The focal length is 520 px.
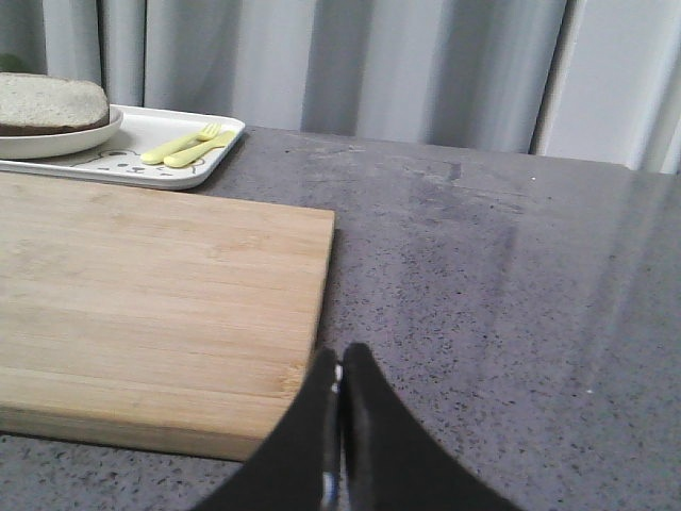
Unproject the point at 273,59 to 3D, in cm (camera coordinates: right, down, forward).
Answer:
(-8.7, -25.3, 72.2)

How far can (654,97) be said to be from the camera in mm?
664

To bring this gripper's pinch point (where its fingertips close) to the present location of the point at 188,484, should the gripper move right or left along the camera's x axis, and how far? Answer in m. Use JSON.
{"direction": "left", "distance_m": 0.057}

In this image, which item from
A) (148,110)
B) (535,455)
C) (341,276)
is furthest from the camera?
(148,110)

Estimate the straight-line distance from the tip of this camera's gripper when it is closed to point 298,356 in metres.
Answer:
0.127

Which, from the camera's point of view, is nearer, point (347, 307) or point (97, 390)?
point (97, 390)

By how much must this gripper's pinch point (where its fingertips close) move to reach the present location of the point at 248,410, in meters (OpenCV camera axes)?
(-0.038, 0.034, 0.090)

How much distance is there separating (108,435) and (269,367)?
6.7 centimetres

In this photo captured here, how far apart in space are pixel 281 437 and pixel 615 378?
25.4 centimetres

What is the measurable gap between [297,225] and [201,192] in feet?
0.434

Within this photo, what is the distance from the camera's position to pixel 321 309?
1.011 ft

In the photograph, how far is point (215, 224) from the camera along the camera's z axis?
36.5 centimetres

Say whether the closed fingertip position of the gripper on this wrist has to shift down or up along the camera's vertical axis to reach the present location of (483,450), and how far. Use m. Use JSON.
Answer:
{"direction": "down", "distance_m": 0.055}

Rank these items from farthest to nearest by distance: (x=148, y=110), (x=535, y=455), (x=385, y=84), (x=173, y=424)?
1. (x=385, y=84)
2. (x=148, y=110)
3. (x=535, y=455)
4. (x=173, y=424)

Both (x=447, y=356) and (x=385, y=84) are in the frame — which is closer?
(x=447, y=356)

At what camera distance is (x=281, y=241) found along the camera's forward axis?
1.150 ft

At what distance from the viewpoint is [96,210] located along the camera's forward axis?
0.366m

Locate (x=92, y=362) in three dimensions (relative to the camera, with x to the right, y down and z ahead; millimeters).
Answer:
(-103, 50, 222)

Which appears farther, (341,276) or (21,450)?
(341,276)

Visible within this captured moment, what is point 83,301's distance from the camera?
263mm

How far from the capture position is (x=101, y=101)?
526 mm

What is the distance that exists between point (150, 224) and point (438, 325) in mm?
201

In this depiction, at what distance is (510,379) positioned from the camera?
10.46 inches

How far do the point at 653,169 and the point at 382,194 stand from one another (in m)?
0.425

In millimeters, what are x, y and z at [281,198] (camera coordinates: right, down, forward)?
(-51, -41, 474)

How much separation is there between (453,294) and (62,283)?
230 mm

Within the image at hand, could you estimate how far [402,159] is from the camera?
0.646 meters
